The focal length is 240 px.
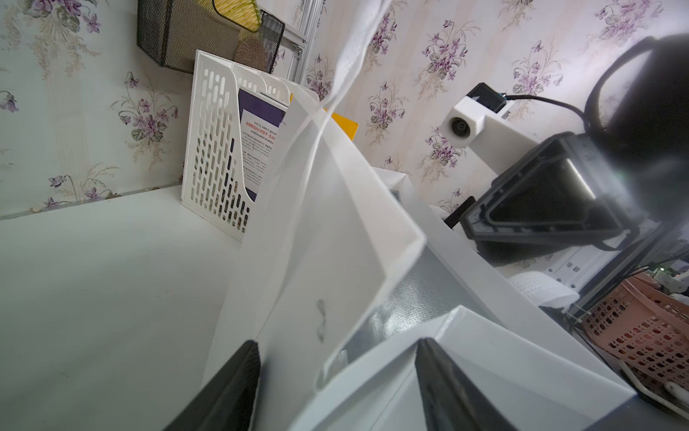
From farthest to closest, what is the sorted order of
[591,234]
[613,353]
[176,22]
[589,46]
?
1. [613,353]
2. [589,46]
3. [176,22]
4. [591,234]

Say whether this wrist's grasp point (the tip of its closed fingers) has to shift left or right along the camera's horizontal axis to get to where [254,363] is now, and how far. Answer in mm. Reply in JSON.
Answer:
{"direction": "left", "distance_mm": 32}

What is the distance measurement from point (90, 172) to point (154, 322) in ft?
1.096

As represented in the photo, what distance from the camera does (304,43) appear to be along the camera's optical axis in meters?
0.761

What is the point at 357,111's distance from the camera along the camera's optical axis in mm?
800

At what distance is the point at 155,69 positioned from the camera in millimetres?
474

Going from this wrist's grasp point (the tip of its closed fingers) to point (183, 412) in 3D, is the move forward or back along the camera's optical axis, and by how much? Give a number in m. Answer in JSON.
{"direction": "back", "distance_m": 0.034}

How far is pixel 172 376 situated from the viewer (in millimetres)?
267

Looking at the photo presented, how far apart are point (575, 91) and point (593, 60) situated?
6.7 centimetres

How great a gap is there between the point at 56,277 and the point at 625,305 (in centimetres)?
116.1

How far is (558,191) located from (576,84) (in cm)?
71.4

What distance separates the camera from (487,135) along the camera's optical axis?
225mm

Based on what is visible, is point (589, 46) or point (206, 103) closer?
point (206, 103)

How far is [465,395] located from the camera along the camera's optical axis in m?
0.065

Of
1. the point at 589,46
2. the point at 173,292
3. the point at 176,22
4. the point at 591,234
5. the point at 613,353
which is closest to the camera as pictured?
the point at 591,234

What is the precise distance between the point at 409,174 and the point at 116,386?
0.768m

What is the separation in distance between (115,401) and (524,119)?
939 millimetres

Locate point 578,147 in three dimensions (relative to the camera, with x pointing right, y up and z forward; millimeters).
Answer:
(148, 38, 150)

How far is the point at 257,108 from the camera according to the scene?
0.425 meters

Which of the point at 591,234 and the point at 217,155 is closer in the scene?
the point at 591,234

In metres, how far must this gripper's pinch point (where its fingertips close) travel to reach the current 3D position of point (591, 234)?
0.155

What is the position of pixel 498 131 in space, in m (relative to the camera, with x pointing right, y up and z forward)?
(0.141, 0.067, 0.215)

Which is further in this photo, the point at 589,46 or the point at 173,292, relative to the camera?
the point at 589,46

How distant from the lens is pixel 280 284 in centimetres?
10.8

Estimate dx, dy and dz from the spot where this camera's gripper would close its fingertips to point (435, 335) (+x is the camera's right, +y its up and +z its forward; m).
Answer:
(0.038, 0.005, 0.001)

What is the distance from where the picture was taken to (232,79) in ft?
1.302

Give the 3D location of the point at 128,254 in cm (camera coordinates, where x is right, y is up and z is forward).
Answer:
(-32.6, -6.0, 37.1)
